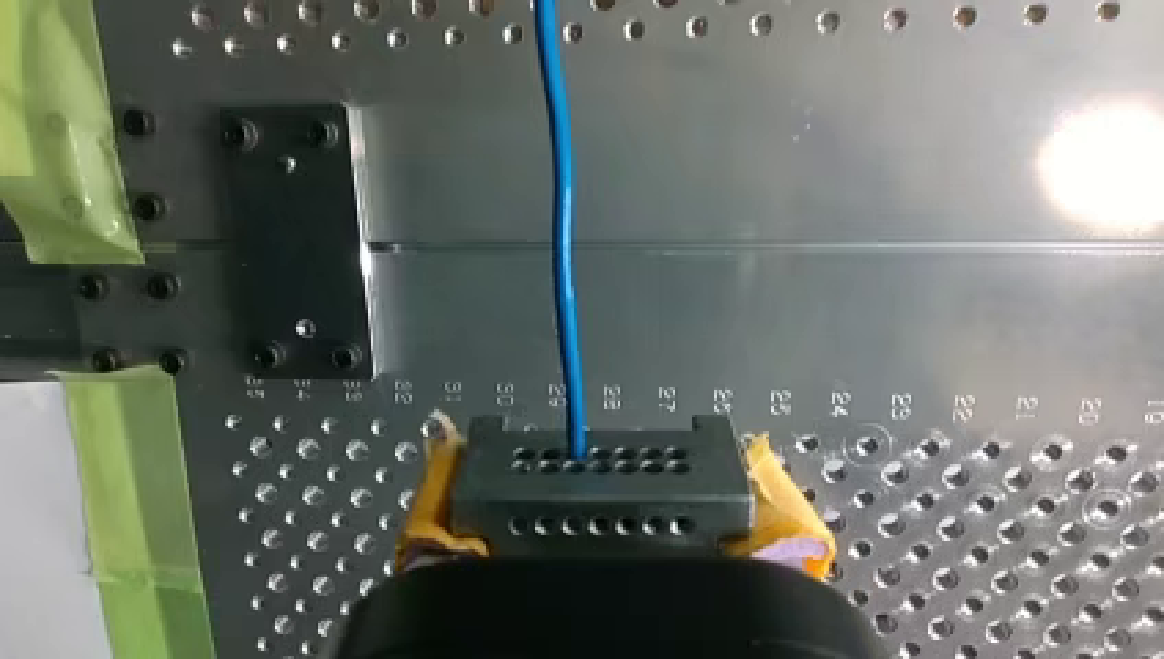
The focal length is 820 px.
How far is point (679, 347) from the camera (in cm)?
29.1
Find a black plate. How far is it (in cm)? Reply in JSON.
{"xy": [295, 240], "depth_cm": 30.0}
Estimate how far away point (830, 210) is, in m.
0.271
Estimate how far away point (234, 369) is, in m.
0.321
